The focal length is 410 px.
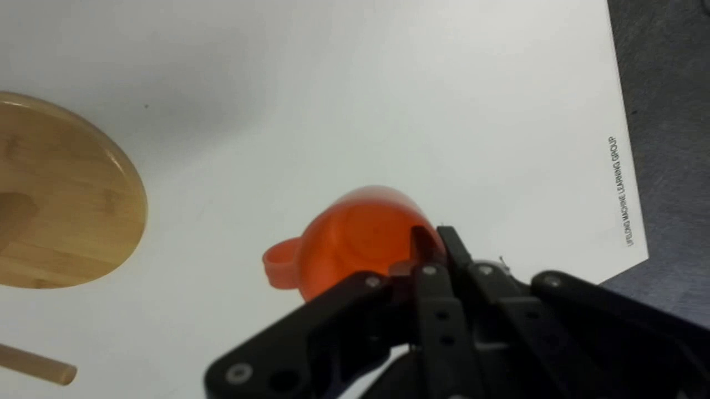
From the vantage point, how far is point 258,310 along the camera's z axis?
1.299 ft

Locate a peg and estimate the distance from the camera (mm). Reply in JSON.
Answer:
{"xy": [39, 364], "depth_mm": 179}

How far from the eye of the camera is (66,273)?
316 mm

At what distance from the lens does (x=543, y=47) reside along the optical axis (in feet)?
1.007

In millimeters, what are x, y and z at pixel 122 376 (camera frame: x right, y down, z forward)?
(-234, 176, 408)

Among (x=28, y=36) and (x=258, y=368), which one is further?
(x=28, y=36)

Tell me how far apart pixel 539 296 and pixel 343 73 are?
22.0 cm

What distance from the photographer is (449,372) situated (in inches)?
3.05

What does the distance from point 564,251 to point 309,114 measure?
0.310 metres

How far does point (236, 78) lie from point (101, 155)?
0.106 m

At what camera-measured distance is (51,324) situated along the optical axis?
0.356 m

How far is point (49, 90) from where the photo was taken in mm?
261

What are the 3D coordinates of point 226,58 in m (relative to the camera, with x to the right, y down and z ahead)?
(-0.087, -0.095, 0.272)

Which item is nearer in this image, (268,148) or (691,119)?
(268,148)

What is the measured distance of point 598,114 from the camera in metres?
0.348

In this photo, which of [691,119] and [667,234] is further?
[667,234]

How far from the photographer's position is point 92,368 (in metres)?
0.394

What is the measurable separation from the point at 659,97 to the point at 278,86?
1.367 meters
